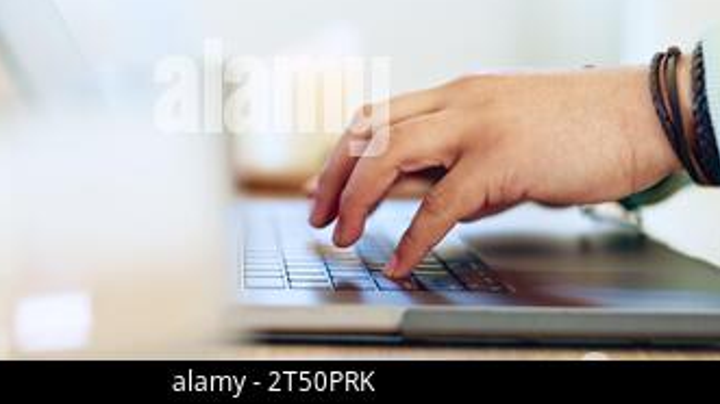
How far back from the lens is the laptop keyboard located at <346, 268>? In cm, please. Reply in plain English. That's 62 centimetres.
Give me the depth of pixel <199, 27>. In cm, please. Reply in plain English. Its depth is about 66 centimetres.
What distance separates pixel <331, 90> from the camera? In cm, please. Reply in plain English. Looks like 63 centimetres.
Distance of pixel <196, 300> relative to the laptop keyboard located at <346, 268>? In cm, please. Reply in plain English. It's about 7 centimetres.
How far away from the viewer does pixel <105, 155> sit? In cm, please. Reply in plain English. Its depth is about 64 centimetres.
